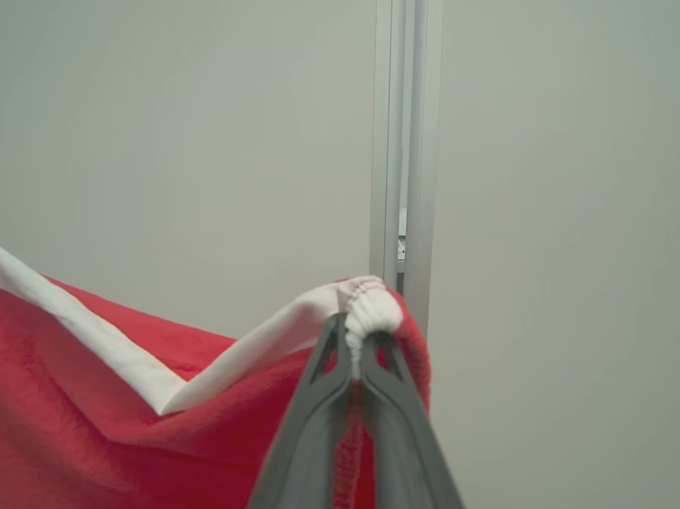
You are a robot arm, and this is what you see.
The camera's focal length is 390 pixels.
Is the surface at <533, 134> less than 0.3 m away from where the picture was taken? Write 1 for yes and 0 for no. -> 0
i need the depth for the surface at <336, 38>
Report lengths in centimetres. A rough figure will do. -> 47
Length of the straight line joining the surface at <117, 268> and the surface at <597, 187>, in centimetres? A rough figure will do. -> 59
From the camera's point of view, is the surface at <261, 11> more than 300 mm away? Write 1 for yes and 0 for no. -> 1
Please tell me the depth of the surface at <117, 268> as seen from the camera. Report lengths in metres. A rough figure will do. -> 0.51
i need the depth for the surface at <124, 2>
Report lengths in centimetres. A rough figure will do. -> 49
